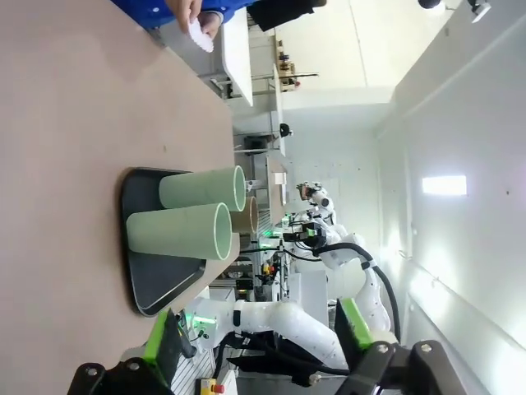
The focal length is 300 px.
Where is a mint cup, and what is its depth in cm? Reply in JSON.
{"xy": [196, 230], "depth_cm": 40.9}
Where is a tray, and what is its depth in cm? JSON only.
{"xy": [158, 277], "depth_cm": 53.6}
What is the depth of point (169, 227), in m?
0.42
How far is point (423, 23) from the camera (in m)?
3.57
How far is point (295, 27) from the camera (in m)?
4.14
